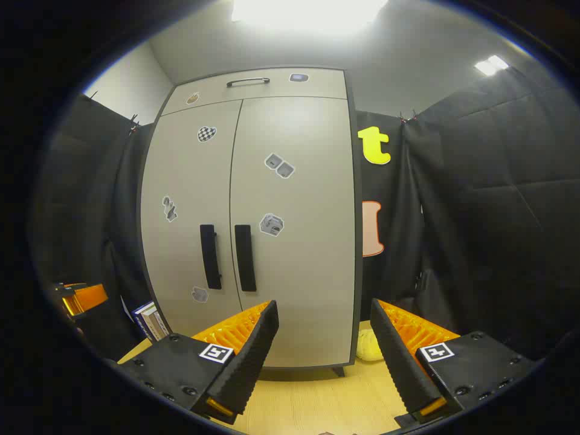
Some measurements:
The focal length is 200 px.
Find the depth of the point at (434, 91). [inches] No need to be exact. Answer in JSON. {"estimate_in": 26}
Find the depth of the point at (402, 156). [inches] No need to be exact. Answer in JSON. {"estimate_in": 36}
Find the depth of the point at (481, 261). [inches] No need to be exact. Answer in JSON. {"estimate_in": 16}
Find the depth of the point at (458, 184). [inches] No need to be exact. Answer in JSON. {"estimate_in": 21}
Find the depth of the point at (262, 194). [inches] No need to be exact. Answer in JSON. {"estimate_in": 15}
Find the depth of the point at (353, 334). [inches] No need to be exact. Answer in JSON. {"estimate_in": 15}
